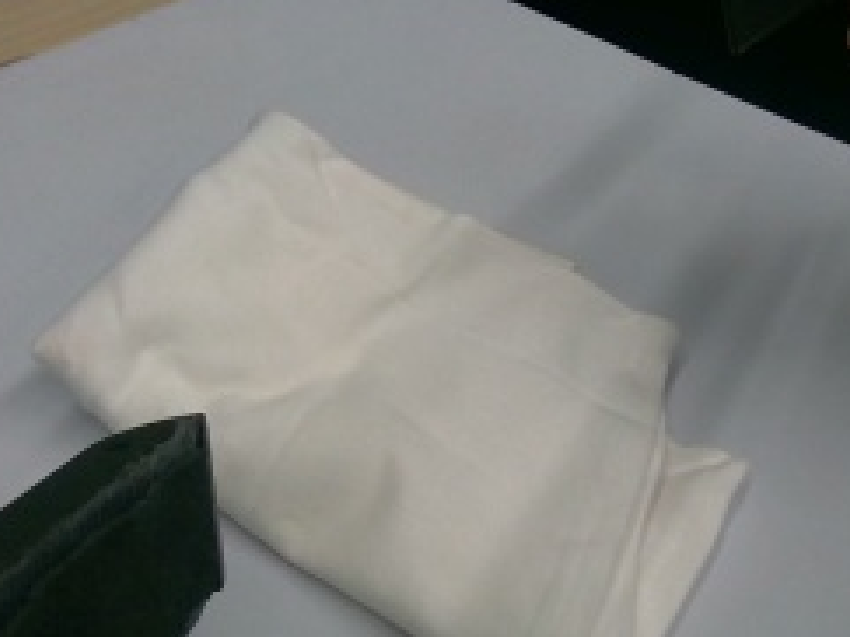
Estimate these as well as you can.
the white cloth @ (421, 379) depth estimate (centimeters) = 25.9
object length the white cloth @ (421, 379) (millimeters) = 210
